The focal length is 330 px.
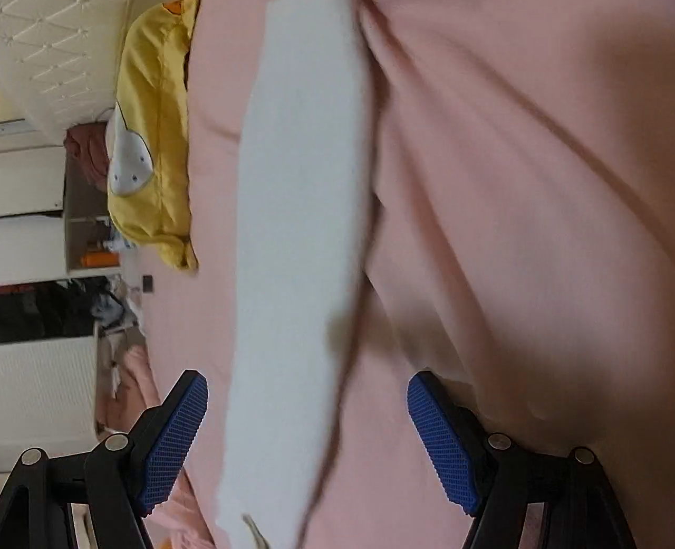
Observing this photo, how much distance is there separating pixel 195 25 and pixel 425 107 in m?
0.350

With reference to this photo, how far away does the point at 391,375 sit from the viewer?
0.437ft

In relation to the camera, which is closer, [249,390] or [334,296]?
[334,296]

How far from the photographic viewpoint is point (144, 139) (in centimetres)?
32.5

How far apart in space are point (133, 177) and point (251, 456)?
0.353 m

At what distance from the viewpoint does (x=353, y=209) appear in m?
0.136

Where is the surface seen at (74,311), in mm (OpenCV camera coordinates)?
(-1349, 175, 1262)

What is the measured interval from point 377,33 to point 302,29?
54 mm

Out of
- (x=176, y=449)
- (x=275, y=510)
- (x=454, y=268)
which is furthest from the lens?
(x=275, y=510)

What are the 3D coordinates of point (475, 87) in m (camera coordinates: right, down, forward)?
(0.046, -0.060, 0.086)

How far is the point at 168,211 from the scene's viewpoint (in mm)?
367

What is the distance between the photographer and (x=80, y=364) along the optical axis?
1273 mm

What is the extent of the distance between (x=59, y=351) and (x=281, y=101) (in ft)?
5.917

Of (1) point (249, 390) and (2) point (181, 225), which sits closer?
(1) point (249, 390)

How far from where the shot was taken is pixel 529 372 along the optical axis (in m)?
0.083

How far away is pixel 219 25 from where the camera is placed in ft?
0.737

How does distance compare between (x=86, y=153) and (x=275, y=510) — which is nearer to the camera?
(x=275, y=510)

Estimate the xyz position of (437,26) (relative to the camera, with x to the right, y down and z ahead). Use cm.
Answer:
(3.9, -9.1, 9.0)

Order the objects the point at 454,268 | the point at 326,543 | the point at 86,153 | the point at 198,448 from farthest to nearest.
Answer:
the point at 86,153, the point at 198,448, the point at 326,543, the point at 454,268

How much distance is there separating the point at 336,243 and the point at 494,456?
10.9cm

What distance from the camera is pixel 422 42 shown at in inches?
3.78

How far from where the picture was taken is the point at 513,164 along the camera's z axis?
83mm

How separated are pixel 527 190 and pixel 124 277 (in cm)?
169.0
